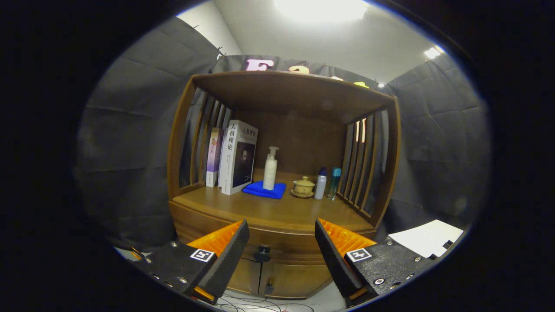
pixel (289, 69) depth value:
112 cm
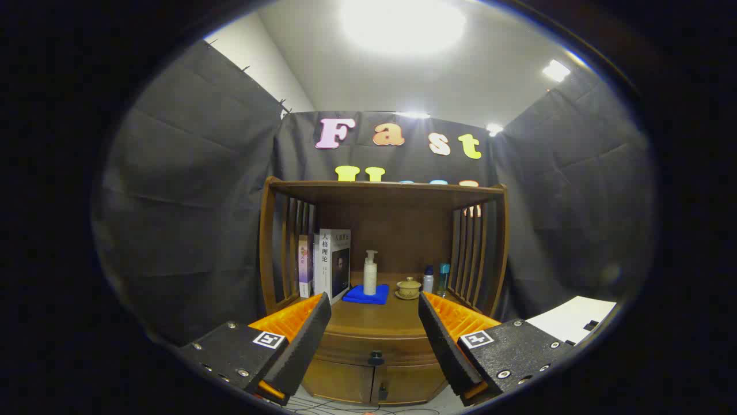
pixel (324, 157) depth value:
124 cm
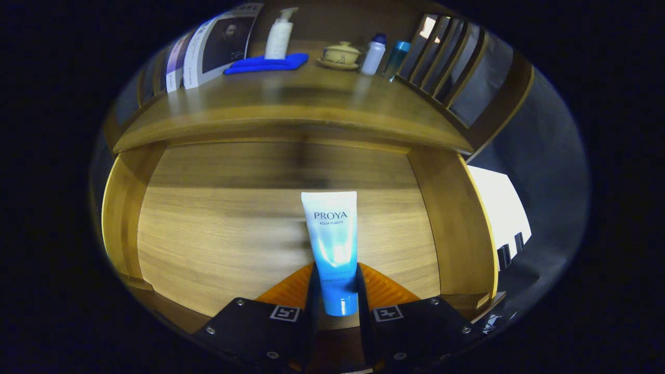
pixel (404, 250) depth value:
20 cm
